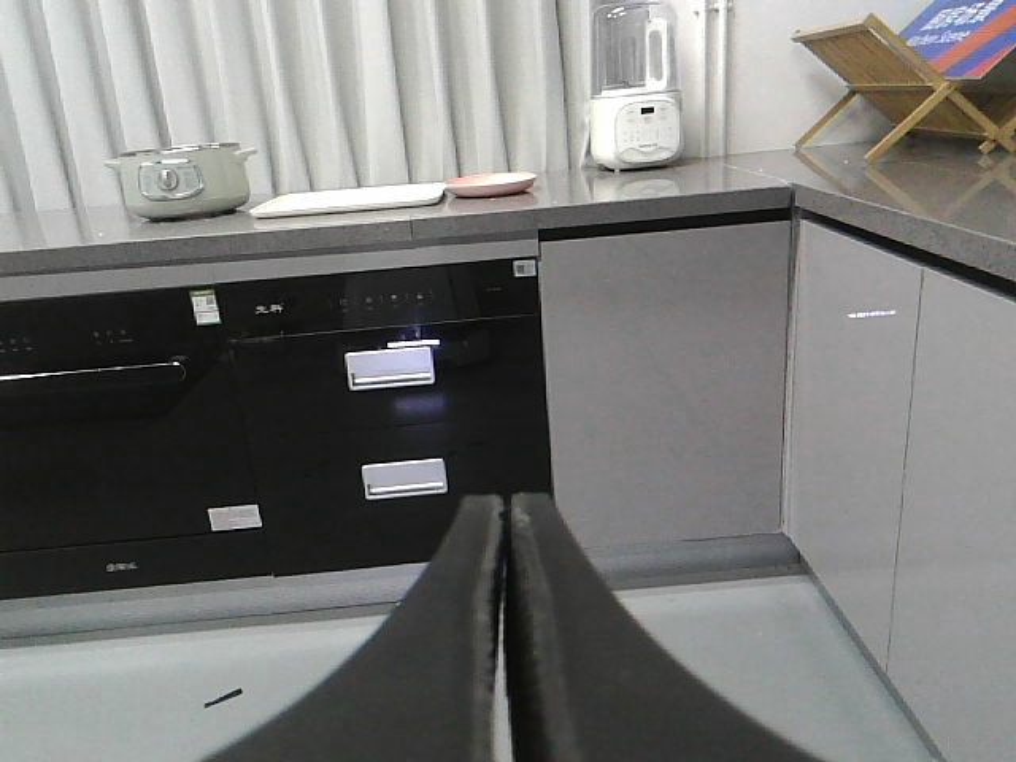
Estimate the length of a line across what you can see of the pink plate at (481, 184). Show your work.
Physical size ≈ 17.8 cm
Endpoints: (446, 187), (532, 182)
Apparent size = √((532 - 446)² + (187 - 182)²) = 86 px
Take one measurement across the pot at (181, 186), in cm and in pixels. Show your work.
Physical size ≈ 13.7 cm
Endpoints: (179, 147), (184, 216)
Apparent size = √((184 - 179)² + (216 - 147)²) = 69 px
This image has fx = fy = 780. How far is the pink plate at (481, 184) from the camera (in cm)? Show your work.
Distance = focal length · physical size / apparent size = 780 · 17.8 / 86 = 161.4 cm
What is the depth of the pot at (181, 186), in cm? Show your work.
Distance = focal length · physical size / apparent size = 780 · 13.7 / 69 = 154.9 cm
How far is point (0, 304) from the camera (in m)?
1.443
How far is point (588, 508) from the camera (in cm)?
163.5
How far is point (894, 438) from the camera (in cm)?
113.9
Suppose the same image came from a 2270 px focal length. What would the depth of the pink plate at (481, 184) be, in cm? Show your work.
Distance = focal length · physical size / apparent size = 2270 · 17.8 / 86 = 469.8 cm
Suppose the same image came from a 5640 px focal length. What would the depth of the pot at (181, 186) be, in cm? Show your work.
Distance = focal length · physical size / apparent size = 5640 · 13.7 / 69 = 1119.8 cm
